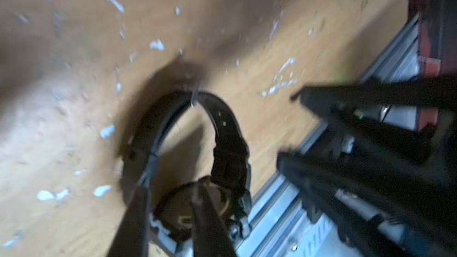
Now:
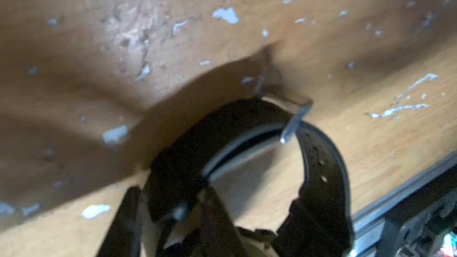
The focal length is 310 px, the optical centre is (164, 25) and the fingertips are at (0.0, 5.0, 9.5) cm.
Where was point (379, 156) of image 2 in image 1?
[277, 122]
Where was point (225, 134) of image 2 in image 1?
[161, 114]
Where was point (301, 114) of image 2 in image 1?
[197, 87]
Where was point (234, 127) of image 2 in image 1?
[165, 109]
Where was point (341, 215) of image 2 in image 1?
[238, 139]
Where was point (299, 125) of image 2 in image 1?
[199, 94]
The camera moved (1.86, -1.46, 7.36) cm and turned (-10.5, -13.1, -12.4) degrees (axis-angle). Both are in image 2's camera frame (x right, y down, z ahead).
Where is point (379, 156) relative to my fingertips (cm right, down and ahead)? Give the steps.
In image 1: (277, 122)
Lens distortion: small
Without the rotation = (277, 122) rotated by (10.5, 13.1, 12.4) degrees = (338, 100)
Parallax in y = 100 - 156 = -56 px
Pixels from centre = 100 - 25 = 75 px
Depth = (focal length · move down - pixels from centre · move ahead) / parallax = (310 · (-1.46) - 75 · 7.36) / (-56) = (-452.6 - 552) / (-56) = -1004.6 / (-56) = 17.9 cm
Right of the camera ≈ 12.4 cm
Down from the camera ≈ 7.1 cm
Offset = (right, down, depth) - fingertips = (12.4, 7.1, 17.9) - (0.0, 5.0, 9.5) = (12.4, 2.1, 8.4) cm
If I closed now, would that point be between the fingertips? no
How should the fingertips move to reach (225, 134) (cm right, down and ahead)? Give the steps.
In image 1: (161, 114)
Lens distortion: small
Without the rotation = (161, 114) rotated by (10.5, 13.1, 12.4) degrees = (219, 61)
Parallax in y = 61 - 134 = -73 px
Pixels from centre = 61 - 25 = 36 px
Depth = (focal length · move down - pixels from centre · move ahead) / parallax = (310 · (-1.46) - 36 · 7.36) / (-73) = (-452.6 - 264.96) / (-73) = -717.56 / (-73) = 9.8 cm
Right of the camera ≈ 1.9 cm
Down from the camera ≈ 3.2 cm
Offset = (right, down, depth) - fingertips = (1.9, 3.2, 9.8) - (0.0, 5.0, 9.5) = (1.9, -1.8, 0.3) cm
If I closed now, would that point be between the fingertips? maybe
